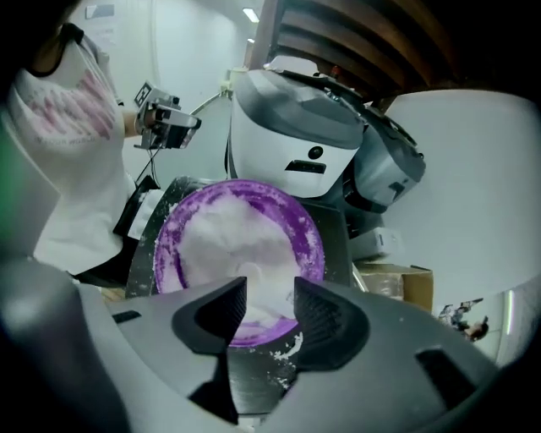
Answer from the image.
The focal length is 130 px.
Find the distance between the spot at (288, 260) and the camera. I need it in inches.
By my estimate, the spot at (288, 260) is 6.9 inches from the camera.
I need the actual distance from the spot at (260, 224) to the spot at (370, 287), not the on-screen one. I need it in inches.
The distance of the spot at (260, 224) from the spot at (370, 287) is about 23.2 inches.
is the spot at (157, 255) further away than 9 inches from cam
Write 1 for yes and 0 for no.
0
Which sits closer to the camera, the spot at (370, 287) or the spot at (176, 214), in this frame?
From the camera's viewpoint, the closer of the spot at (370, 287) and the spot at (176, 214) is the spot at (176, 214).
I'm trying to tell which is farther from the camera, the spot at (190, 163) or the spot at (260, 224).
Measured from the camera, the farther of the spot at (190, 163) and the spot at (260, 224) is the spot at (190, 163).
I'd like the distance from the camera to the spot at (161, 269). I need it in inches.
From the lens, the spot at (161, 269) is about 3.6 inches away.
